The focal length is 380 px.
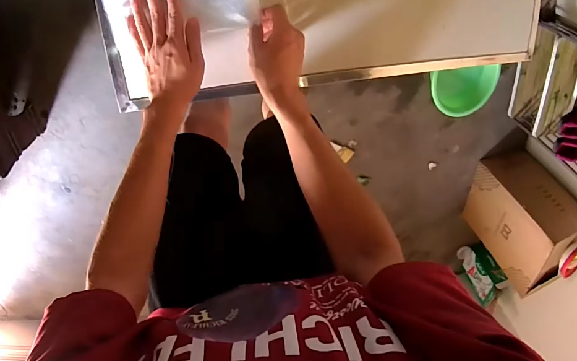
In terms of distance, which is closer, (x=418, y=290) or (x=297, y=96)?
(x=418, y=290)

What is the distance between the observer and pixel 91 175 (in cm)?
134.0

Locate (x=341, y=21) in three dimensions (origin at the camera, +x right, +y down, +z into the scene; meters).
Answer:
(0.086, -0.239, 0.541)

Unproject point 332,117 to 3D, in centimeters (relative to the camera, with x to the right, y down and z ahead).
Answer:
(15.6, -21.9, 132.3)

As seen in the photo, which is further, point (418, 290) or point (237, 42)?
point (237, 42)

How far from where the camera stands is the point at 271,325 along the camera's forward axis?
0.974 feet

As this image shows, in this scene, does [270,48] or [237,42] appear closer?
[270,48]

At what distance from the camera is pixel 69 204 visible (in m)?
1.375

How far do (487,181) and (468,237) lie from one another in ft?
1.458

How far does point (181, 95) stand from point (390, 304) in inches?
13.51

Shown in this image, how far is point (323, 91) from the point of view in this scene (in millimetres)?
1214

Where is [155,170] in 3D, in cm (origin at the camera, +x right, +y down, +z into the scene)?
(-15.7, -0.9, 43.2)

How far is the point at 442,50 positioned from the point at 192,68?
0.434 meters

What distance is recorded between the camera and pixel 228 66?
524 mm

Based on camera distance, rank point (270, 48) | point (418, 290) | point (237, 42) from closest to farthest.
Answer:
point (418, 290), point (270, 48), point (237, 42)

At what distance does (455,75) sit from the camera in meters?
1.264

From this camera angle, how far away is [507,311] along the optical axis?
168.6cm

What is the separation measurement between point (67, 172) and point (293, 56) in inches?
45.51

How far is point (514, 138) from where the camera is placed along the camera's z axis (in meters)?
1.501

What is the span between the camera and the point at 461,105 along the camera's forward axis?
1.310m

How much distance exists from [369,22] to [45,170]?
1.228 m

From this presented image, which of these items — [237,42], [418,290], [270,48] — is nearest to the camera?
[418,290]

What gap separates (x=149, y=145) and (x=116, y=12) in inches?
7.96
